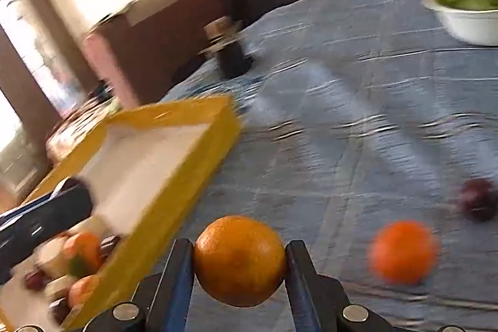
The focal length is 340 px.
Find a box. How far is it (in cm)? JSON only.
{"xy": [186, 162], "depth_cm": 30.4}
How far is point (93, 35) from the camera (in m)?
1.309
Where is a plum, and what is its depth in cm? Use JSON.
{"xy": [480, 199], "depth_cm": 16.2}
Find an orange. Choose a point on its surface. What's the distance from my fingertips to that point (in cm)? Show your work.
Where the fingertips would meet: pixel (238, 254), depth ≈ 12.9 cm
Orange: pixel (239, 260), depth ≈ 10.8 cm
Ahead = object depth - fingertip depth = 10.8 - 12.9 = -2.1 cm
Right of the fingertips ≈ 0.0 cm
Down from the fingertips ≈ -0.4 cm
Total distance = sqrt(ahead^2 + right^2 + down^2) = sqrt((-2.1)^2 + 0.0^2 + (-0.4)^2) = 2.1 cm
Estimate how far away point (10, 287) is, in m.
0.324
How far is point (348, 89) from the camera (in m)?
0.343
